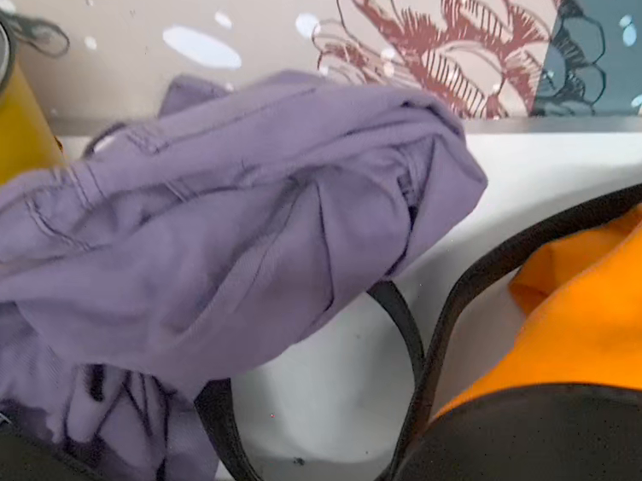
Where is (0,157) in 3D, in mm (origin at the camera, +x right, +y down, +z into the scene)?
(-203, -49, 352)

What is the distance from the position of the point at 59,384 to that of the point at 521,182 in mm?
349

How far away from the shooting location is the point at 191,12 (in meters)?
0.465

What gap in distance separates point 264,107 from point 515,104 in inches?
11.11

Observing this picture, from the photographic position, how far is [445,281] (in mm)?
402

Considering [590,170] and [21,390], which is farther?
[590,170]

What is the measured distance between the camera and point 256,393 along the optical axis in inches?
13.94

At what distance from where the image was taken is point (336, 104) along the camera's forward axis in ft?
1.101

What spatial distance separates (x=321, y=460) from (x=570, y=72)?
14.23 inches

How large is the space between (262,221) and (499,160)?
231 mm

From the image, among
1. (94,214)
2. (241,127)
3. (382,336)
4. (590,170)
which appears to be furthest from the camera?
(590,170)

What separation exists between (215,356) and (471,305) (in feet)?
0.607

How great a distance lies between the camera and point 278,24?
1.546ft

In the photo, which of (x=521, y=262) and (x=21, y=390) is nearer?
(x=21, y=390)

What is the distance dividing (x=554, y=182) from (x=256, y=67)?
0.255m

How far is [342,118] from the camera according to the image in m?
0.334

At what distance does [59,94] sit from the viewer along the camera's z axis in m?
0.520

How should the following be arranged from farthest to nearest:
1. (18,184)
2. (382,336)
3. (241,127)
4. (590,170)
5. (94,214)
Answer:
(590,170)
(382,336)
(241,127)
(94,214)
(18,184)

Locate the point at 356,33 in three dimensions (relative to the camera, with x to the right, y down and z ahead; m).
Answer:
(0.026, -0.154, 0.477)

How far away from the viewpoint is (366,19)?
0.468 meters

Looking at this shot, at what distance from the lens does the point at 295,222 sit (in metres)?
0.319

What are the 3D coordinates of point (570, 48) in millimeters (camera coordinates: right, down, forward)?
(195, -141, 484)

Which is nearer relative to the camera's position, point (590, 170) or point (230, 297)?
point (230, 297)
